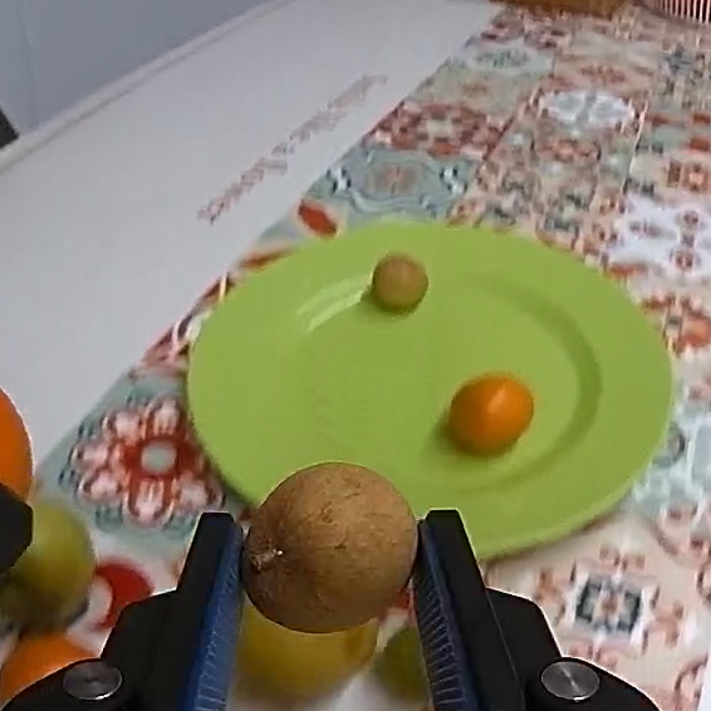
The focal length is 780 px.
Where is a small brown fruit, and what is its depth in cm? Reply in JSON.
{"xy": [327, 558], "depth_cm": 10.2}
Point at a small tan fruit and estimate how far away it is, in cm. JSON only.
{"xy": [396, 280], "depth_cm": 38.4}
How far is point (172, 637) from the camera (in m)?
0.09
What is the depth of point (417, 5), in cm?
87.5
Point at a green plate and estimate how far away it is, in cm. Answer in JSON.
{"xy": [299, 371], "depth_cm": 36.4}
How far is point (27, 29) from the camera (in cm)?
115.8
